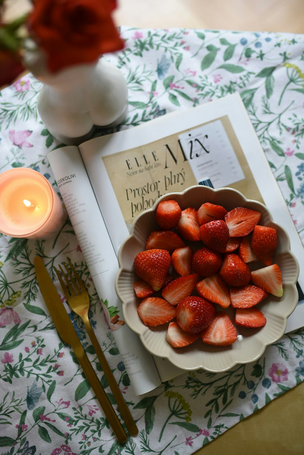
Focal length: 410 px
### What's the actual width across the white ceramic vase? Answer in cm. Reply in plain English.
The breadth of the white ceramic vase is about 8.9 centimetres.

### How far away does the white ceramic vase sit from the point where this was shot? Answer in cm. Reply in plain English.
The photo places the white ceramic vase at a depth of 38.3 centimetres.

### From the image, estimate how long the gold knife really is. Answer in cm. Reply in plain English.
The overall length of the gold knife works out to 22.5 centimetres.

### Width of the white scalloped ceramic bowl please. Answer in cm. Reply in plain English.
The span of the white scalloped ceramic bowl from edge to edge is 18.9 centimetres.

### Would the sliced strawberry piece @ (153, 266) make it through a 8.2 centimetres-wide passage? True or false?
True

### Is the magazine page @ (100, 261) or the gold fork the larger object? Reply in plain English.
Comparing the real dimensions of the gold fork and the magazine page @ (100, 261), the bigger is the magazine page.

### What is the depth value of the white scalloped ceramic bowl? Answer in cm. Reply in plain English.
The white scalloped ceramic bowl is at a depth of 42.1 centimetres.

